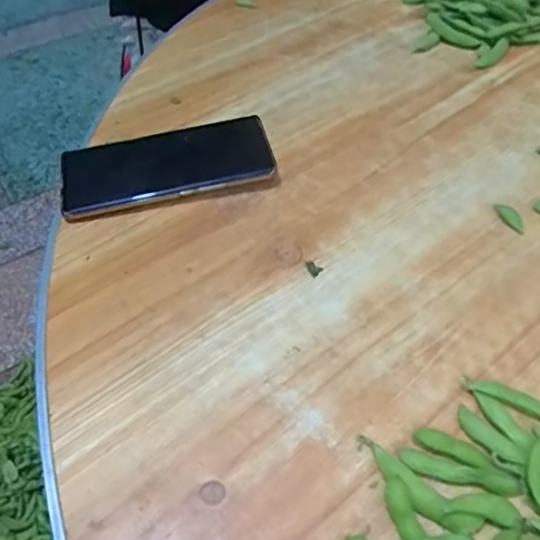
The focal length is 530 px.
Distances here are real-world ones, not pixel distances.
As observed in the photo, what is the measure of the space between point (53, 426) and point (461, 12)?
521 mm

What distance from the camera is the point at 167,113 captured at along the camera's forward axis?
0.466 metres

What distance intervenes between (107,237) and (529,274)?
0.297 metres

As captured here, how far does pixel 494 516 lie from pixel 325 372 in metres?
0.113

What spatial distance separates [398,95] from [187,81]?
197mm

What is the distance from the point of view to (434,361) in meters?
0.321

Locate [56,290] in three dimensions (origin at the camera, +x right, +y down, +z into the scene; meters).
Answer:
(-0.143, 0.014, 0.356)

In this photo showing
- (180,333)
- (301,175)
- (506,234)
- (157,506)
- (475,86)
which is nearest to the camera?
(157,506)

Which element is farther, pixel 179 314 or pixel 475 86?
pixel 475 86

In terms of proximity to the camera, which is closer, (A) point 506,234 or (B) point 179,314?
(B) point 179,314

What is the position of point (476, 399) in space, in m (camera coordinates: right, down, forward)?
(0.118, 0.074, 0.303)

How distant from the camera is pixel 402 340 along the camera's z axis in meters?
0.331

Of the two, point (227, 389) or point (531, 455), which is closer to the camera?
point (531, 455)

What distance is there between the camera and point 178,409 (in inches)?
12.03

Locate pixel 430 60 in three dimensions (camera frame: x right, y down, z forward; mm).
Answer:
(159, -207, 522)

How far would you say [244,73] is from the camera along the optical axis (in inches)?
19.97

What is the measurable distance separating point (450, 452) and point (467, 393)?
1.63 inches

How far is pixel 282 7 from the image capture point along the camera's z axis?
582mm

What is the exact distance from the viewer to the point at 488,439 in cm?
28.2

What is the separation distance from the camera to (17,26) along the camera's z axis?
150.3 cm

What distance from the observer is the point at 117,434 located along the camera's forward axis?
297 millimetres

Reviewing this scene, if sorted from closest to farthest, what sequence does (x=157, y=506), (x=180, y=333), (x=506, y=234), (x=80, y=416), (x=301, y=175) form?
(x=157, y=506), (x=80, y=416), (x=180, y=333), (x=506, y=234), (x=301, y=175)

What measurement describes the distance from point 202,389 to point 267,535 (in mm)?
88
